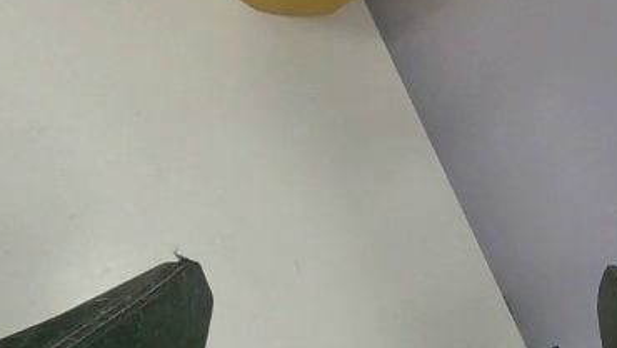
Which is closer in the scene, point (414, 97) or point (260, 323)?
point (260, 323)

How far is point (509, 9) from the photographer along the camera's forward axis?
855 mm

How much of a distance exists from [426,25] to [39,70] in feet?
1.67

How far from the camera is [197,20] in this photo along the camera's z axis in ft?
2.35

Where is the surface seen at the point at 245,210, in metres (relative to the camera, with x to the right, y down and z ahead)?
(-0.053, 0.033, 0.657)

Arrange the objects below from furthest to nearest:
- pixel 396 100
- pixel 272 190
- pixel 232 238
pixel 396 100 → pixel 272 190 → pixel 232 238

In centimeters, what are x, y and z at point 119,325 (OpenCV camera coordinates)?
(-2.7, 2.2, 11.2)

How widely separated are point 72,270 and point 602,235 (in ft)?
1.94

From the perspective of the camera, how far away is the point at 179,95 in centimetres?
66.2

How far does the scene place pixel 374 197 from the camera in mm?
783

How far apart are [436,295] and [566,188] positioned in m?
0.22

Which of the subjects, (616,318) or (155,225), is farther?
(155,225)

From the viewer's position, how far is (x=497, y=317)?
84.1 cm

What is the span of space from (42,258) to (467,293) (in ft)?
1.57

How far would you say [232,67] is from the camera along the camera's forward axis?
722mm

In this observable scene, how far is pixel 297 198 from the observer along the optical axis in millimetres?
704

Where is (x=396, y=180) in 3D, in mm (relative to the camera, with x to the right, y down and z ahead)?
(101, 8, 818)

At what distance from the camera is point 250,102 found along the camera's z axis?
2.357 ft

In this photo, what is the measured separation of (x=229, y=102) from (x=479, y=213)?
39.1cm

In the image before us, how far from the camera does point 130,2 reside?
672mm

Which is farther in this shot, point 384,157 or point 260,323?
point 384,157

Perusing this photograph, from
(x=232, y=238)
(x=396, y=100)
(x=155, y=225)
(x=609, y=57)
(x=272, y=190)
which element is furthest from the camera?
(x=396, y=100)

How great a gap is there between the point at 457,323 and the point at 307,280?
21.4cm
